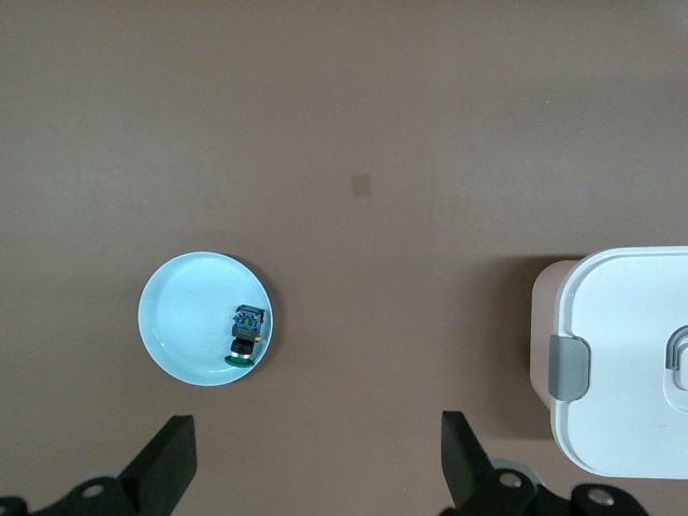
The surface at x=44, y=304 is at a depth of 58.6cm.
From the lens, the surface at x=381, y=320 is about 57.0cm away.
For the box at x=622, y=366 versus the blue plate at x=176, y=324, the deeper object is the blue plate.
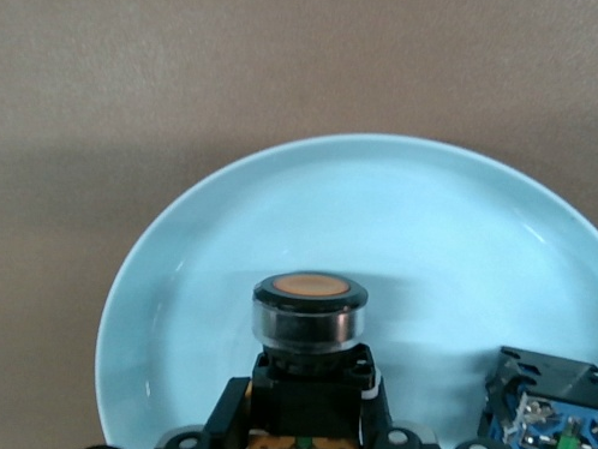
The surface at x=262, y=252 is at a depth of 16.0cm.
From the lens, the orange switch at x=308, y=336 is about 13.1cm away.
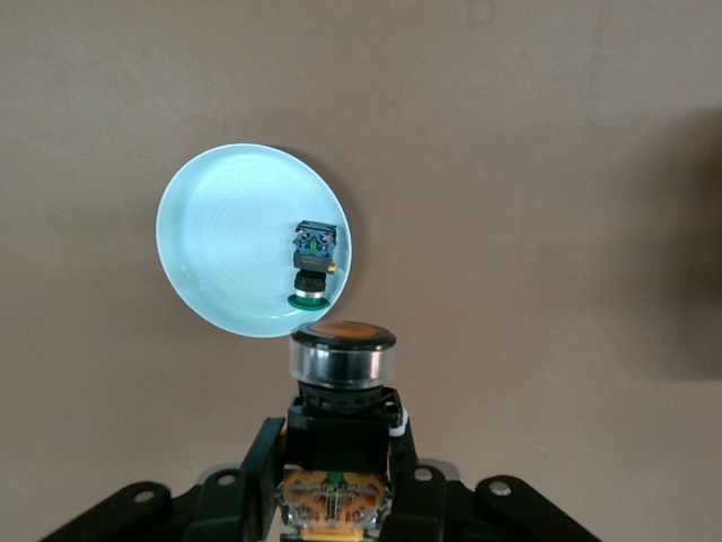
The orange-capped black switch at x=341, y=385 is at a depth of 13.6cm.
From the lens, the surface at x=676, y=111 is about 35.3cm away.
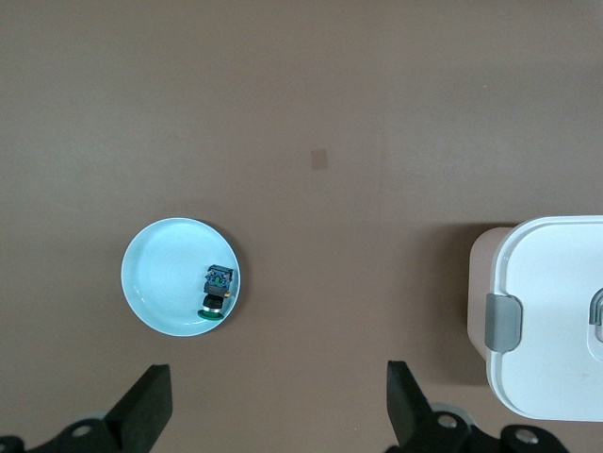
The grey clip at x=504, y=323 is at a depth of 40.7cm.
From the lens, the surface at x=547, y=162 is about 53.5cm away.
